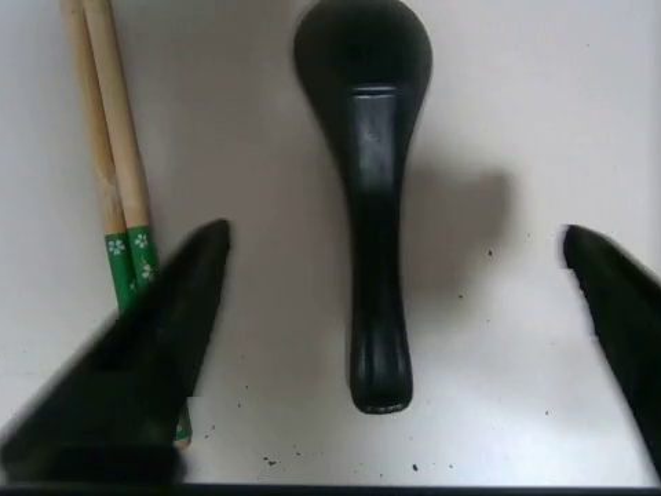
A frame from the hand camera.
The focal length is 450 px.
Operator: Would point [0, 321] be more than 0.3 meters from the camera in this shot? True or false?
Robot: false
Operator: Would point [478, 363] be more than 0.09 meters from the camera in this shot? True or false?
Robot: true
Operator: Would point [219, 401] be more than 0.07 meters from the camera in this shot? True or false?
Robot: true
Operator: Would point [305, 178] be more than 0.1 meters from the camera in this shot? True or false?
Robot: true
